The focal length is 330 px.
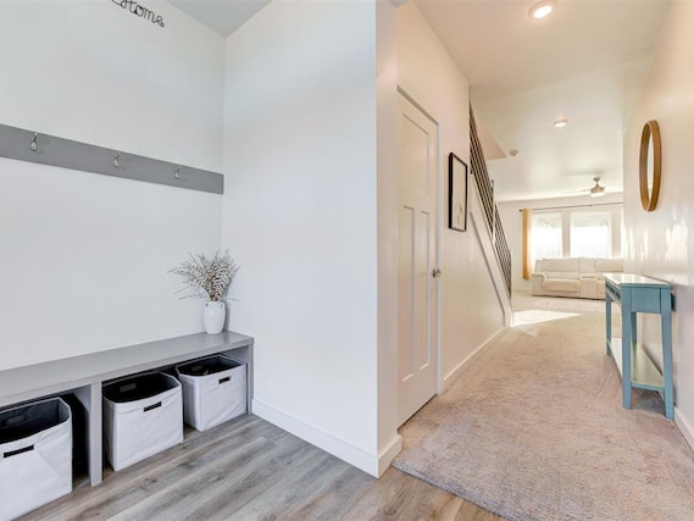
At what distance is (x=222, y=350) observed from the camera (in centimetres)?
196

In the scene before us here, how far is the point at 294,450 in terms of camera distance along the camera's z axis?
171 cm

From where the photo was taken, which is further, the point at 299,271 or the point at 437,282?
the point at 437,282

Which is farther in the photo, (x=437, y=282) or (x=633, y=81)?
(x=633, y=81)

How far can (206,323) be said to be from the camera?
2.18m

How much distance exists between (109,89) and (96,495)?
2.06m

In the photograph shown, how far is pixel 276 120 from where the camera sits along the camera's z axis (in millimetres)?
2013

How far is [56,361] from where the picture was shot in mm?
1608

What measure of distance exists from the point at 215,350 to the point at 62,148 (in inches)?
52.8

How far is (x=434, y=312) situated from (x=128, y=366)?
6.17 feet

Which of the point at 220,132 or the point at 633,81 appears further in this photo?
the point at 633,81

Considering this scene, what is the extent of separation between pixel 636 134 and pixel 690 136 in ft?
6.69

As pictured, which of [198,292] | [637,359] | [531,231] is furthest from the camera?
[531,231]

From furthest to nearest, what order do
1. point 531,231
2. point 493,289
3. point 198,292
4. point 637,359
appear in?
point 531,231 → point 493,289 → point 637,359 → point 198,292

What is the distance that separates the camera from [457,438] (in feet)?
6.04

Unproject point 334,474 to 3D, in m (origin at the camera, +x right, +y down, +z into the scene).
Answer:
(-0.06, 0.99, 1.54)

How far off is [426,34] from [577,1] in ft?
3.00

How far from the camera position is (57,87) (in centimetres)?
166

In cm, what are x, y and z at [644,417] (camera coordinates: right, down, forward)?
(181, 96, 211)

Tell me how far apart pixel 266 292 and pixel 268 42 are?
1.59 m

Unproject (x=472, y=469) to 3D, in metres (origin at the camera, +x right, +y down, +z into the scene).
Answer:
(0.58, 0.97, 1.57)

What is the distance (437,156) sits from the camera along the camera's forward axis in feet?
7.96

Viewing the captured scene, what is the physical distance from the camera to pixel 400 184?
6.43 feet
